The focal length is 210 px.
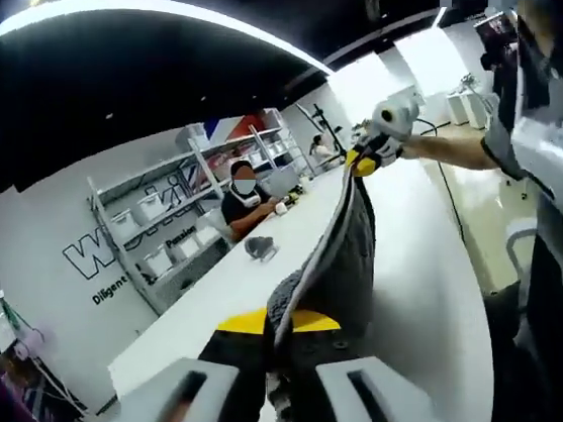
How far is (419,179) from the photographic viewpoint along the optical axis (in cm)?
75.5

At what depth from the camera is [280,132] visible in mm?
5189

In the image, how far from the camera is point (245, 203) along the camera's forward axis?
5.726 feet

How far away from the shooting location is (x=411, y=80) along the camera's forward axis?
14.016ft

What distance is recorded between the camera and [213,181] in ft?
8.661

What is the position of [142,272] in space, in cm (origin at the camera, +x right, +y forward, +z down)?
(-166.6, 207.5, 72.6)

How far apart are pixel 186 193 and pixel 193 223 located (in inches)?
18.66

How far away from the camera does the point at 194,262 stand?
2.651 meters

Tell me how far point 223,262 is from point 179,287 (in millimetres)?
1685

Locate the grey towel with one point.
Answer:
[342, 259]

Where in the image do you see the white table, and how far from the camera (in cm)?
(428, 280), 33.4 cm

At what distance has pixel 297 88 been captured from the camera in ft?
17.384

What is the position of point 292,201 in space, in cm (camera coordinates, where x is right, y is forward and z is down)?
(8.3, 160.5, -7.2)

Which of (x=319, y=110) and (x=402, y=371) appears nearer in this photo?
(x=402, y=371)

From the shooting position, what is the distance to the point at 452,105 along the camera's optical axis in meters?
3.766

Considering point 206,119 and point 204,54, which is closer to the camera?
point 204,54

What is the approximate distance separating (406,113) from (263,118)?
536.5cm

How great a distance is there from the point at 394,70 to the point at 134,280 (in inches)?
284.36

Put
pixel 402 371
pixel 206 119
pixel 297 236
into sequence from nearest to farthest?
pixel 402 371 → pixel 297 236 → pixel 206 119
